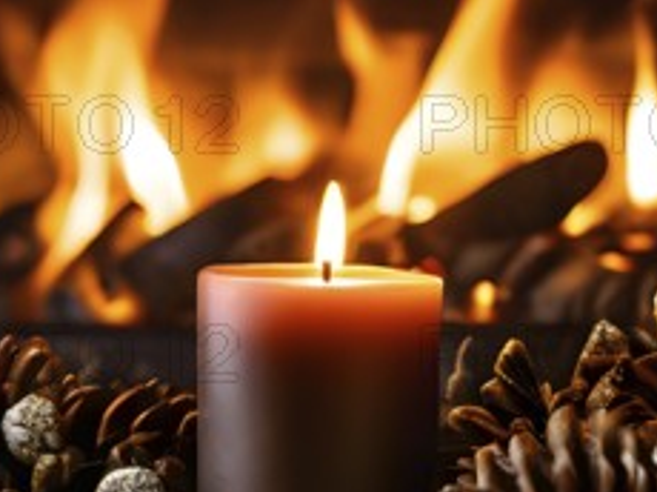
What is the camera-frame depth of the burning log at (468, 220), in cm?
145.6
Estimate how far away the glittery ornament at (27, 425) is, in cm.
90.6
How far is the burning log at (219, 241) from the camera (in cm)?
152.6
